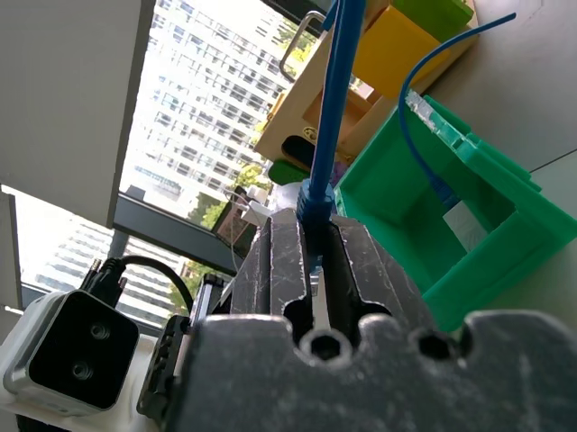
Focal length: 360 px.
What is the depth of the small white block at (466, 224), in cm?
23.5
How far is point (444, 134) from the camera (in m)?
0.228
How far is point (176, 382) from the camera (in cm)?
4.7
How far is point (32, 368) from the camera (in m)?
0.136
